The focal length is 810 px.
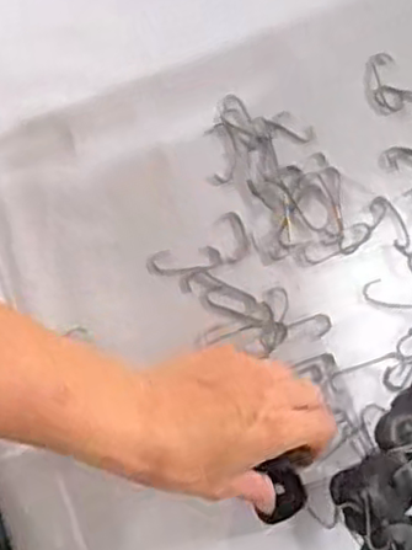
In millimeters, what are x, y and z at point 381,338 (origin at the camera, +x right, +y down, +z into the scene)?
(106, 38, 487)

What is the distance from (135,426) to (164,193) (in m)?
0.179

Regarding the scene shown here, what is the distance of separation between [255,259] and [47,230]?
0.132m

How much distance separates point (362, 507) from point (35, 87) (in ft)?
1.120

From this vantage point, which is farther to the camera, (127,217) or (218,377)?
(127,217)

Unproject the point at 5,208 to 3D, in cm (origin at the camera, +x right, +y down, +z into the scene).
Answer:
(-12.6, -4.3, 53.1)

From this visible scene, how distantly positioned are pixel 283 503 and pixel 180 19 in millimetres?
317

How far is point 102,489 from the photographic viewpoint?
1.644ft

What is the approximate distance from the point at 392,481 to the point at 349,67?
25.4 centimetres

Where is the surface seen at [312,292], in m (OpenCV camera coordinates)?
(0.066, 0.010, 0.497)

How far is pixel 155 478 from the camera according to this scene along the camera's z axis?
400 mm

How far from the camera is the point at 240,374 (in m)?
0.423

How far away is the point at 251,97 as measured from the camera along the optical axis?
0.516 metres

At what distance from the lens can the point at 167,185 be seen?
518mm

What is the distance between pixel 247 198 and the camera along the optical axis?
0.508 meters

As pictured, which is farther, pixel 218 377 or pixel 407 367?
pixel 407 367

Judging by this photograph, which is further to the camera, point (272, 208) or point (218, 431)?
point (272, 208)

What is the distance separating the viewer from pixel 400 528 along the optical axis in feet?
1.521

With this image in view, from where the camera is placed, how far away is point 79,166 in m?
0.528

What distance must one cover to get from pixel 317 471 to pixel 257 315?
97mm

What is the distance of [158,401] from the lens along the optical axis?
0.397m
